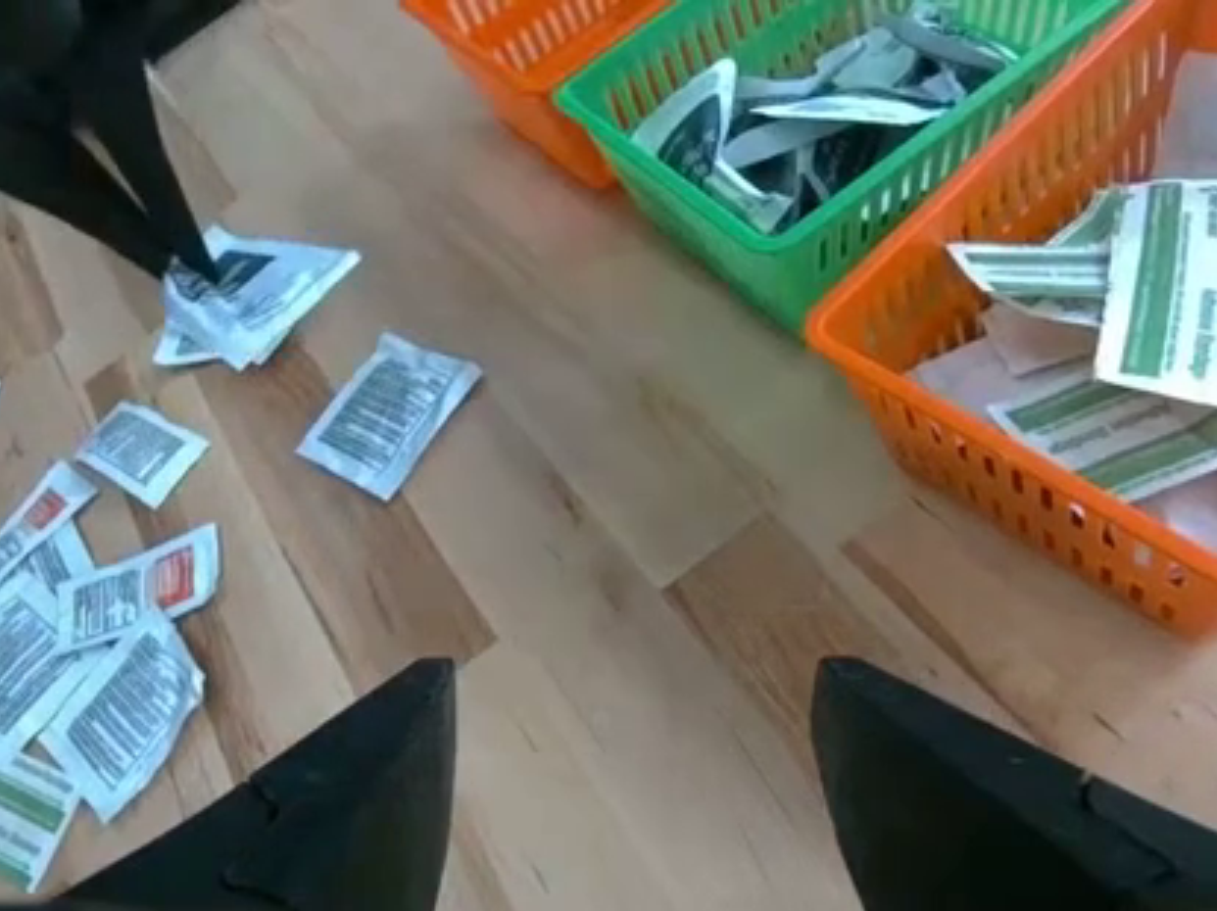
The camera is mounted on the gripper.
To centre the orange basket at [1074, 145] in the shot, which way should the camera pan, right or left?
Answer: right
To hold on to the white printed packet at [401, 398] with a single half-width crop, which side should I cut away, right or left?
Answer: right
